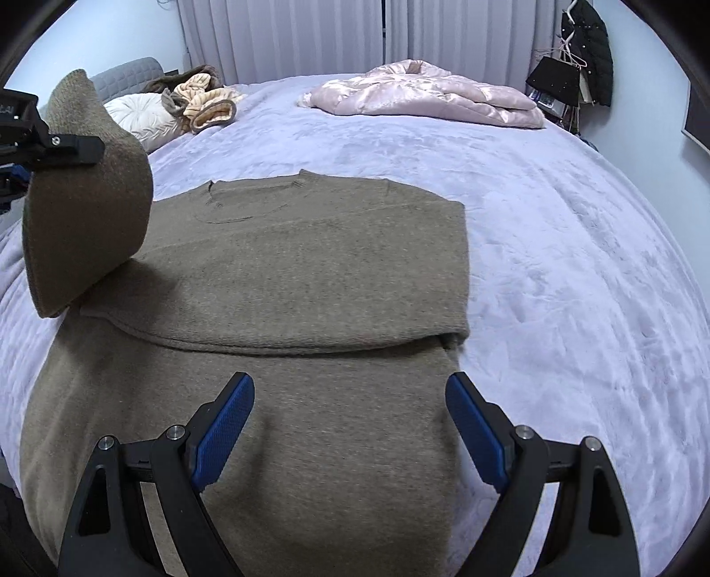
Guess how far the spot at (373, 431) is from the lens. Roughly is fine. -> About 130 millimetres
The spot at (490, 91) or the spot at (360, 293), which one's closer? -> The spot at (360, 293)
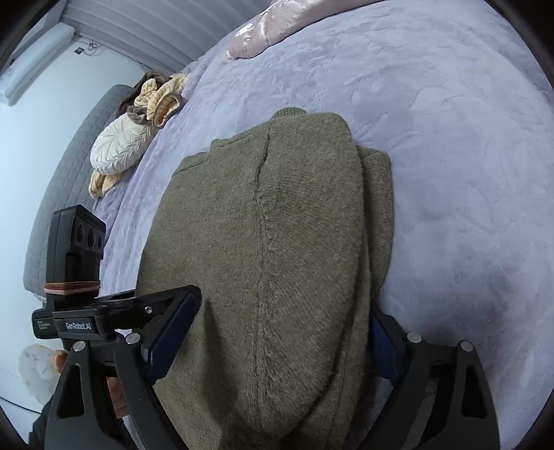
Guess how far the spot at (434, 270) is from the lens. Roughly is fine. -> About 75 millimetres
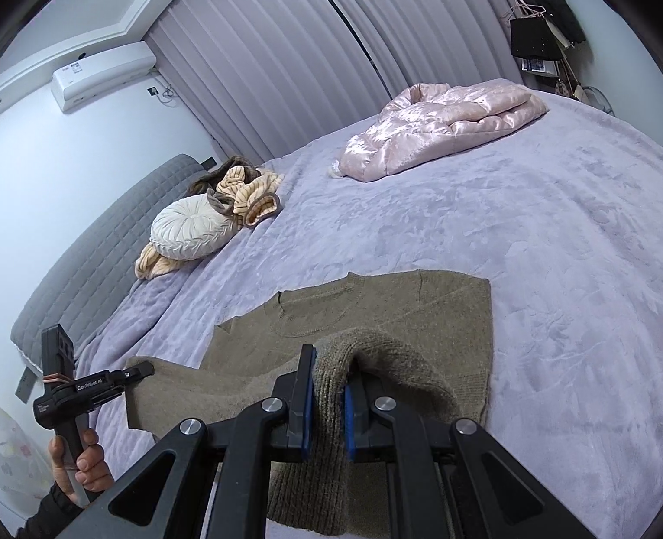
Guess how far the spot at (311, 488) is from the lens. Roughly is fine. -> About 75 millimetres
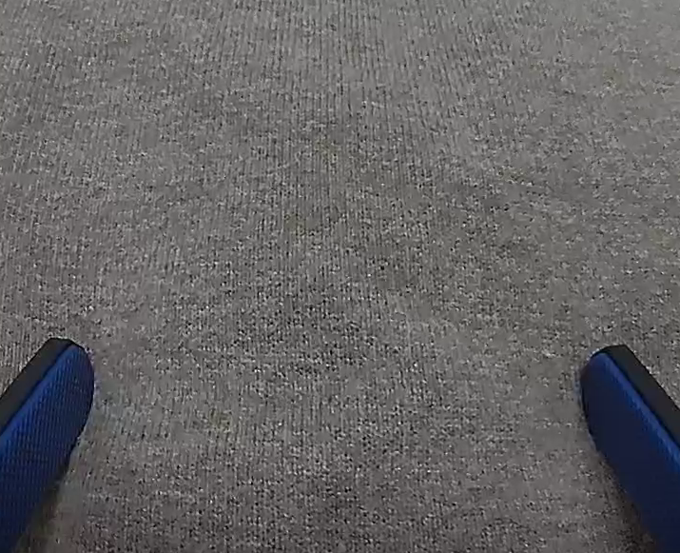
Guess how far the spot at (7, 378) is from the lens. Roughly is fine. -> About 92 millimetres
